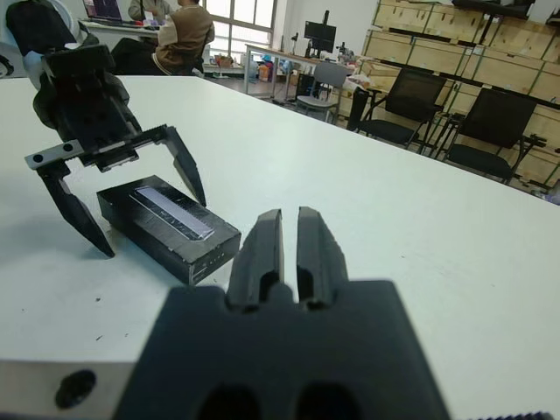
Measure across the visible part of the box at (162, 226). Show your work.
Real size ≈ 6.0 cm
Opposite edges: (144, 250), (187, 197)
Apparent size = √((187 - 144)² + (250 - 197)²) = 68 px
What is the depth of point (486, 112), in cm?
203.8
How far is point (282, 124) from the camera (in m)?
0.632
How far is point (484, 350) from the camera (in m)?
0.193
